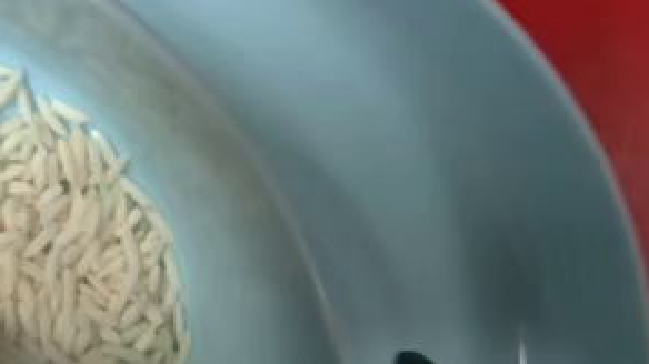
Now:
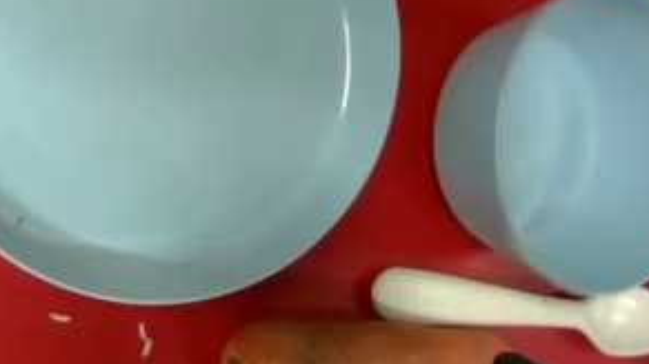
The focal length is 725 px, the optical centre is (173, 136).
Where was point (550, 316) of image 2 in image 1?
out of view
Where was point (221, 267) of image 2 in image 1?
out of view
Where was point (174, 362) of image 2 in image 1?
out of view
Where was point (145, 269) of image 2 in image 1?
out of view
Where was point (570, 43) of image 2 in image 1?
out of view
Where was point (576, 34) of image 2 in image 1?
out of view
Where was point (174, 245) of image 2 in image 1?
out of view
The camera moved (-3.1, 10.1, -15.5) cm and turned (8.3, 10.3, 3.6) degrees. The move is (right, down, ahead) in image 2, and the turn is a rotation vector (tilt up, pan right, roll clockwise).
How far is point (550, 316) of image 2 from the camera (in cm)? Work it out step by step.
Match in image 1: out of view, so can't triangulate
Estimated depth ≈ 30.8 cm
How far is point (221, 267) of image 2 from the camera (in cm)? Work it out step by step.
Match in image 1: out of view, so can't triangulate
Estimated depth ≈ 26.3 cm
